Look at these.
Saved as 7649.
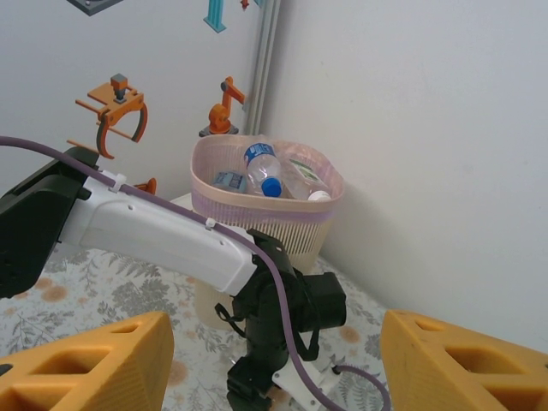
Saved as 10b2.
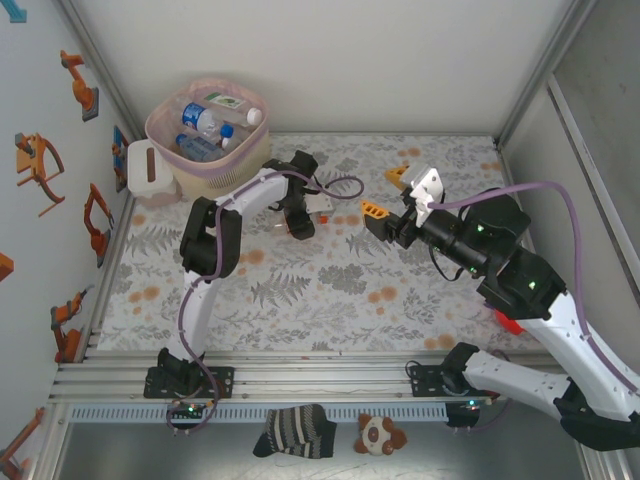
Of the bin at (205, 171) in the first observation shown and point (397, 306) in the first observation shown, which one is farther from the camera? Probably point (397, 306) in the first observation shown.
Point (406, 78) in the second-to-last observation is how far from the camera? Around 26.2 inches.
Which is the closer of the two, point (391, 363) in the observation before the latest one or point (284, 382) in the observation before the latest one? point (391, 363) in the observation before the latest one
